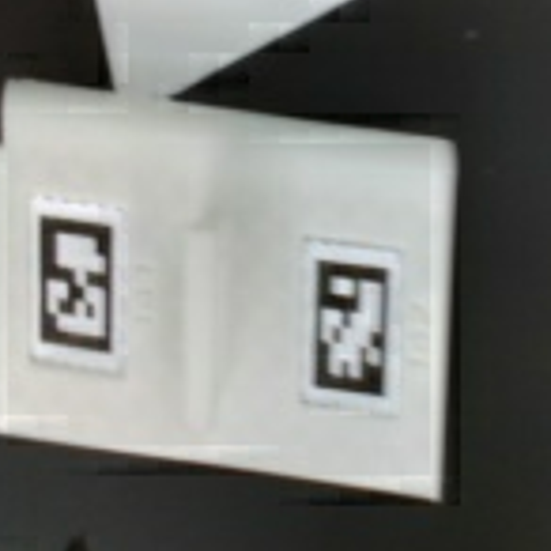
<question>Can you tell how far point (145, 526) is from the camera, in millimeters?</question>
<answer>181</answer>
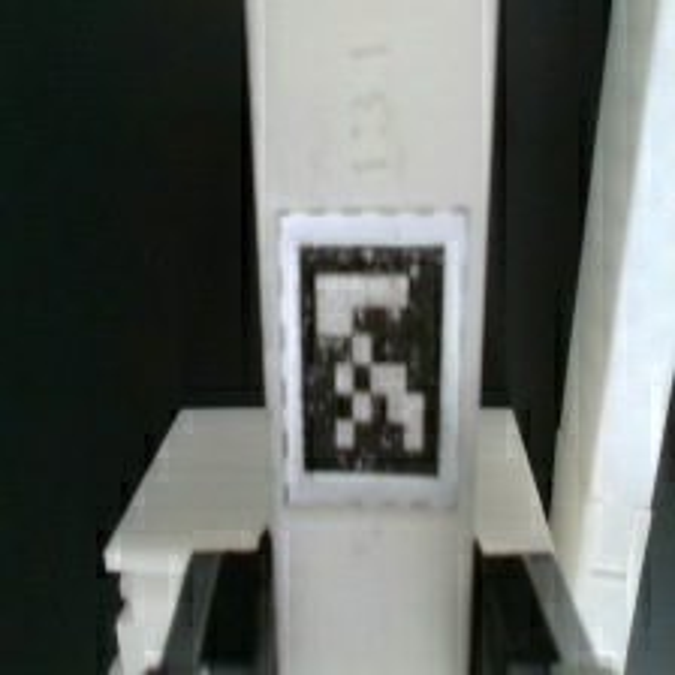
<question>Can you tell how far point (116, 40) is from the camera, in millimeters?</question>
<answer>177</answer>
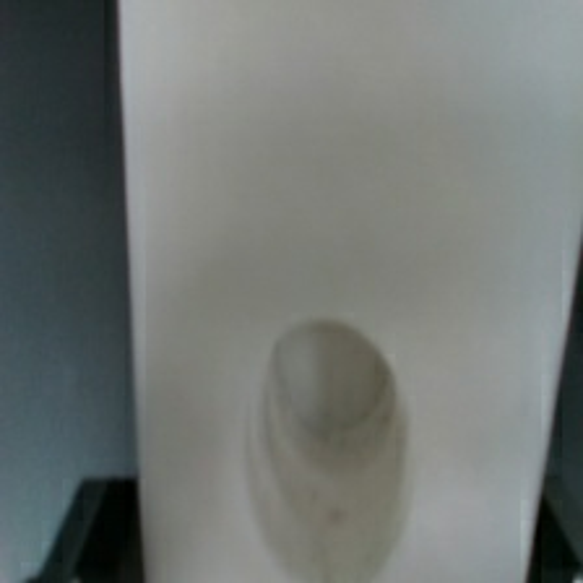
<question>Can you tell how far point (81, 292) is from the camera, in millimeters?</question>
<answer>98</answer>
